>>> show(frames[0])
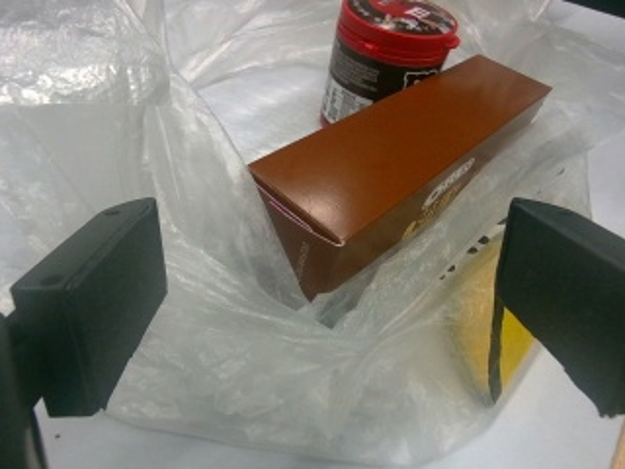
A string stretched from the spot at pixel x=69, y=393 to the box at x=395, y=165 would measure 13.3 centimetres.
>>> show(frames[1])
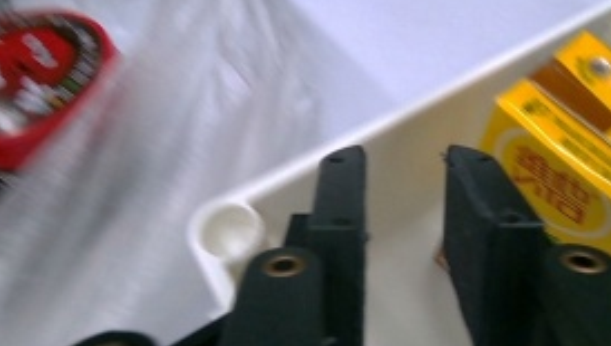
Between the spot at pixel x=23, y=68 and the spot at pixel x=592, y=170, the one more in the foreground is the spot at pixel x=592, y=170.
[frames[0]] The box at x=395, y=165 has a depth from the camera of 16.7 centimetres.
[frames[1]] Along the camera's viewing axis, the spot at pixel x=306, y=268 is 6.9 centimetres out.
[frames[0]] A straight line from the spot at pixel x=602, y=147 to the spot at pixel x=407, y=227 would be 23.5 centimetres long.
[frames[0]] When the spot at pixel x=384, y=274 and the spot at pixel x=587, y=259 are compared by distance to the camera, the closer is the spot at pixel x=587, y=259.
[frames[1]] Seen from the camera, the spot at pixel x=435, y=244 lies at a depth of 21.0 centimetres.
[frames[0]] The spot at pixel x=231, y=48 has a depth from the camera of 31.0 centimetres.
